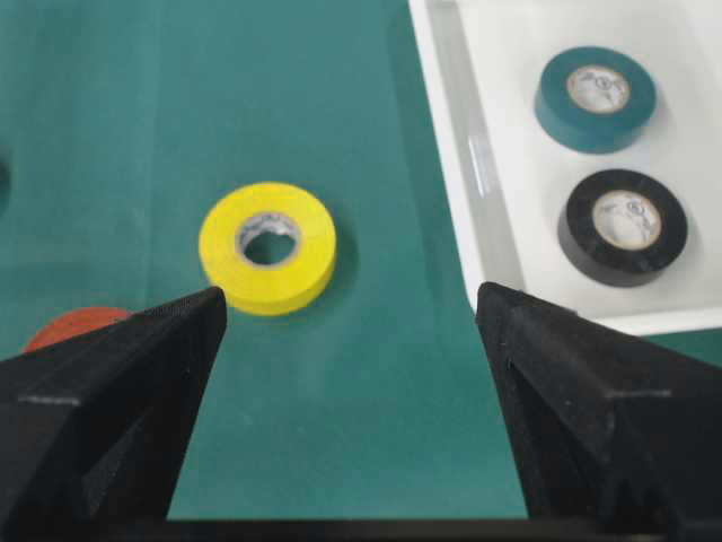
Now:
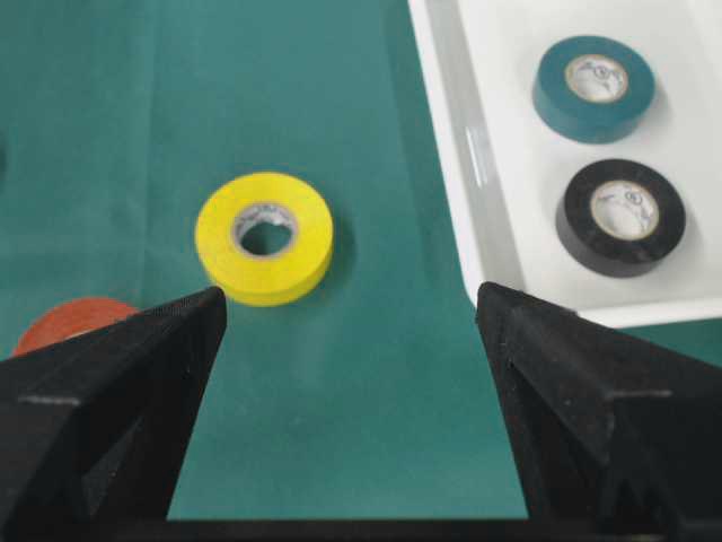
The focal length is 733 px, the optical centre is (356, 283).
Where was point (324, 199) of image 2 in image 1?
[327, 208]
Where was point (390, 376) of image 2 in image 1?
[393, 385]
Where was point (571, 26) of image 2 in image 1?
[572, 36]
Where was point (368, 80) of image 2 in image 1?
[370, 90]
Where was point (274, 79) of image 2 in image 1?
[277, 89]
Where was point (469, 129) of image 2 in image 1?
[471, 138]
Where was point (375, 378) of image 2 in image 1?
[377, 387]
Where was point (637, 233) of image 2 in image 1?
[639, 242]
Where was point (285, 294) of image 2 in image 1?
[288, 303]
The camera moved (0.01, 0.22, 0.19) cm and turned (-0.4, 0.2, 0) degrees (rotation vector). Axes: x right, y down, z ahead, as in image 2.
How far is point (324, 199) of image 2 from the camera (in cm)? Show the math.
Match in image 1: (327, 208)
Lens distortion: small
Without the rotation = (327, 208) rotated by (0.4, -0.2, 0) degrees = (324, 203)
Shift in y = 203 - 199 = 4 px, too small to triangulate
Depth ≈ 41.9 cm
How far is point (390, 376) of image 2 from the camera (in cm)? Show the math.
Match in image 1: (393, 385)
Lens distortion: small
Without the rotation = (393, 385) rotated by (0.4, -0.2, 0) degrees = (390, 380)
Shift in y = 380 - 376 = 4 px, too small to triangulate
Depth ≈ 37.4 cm
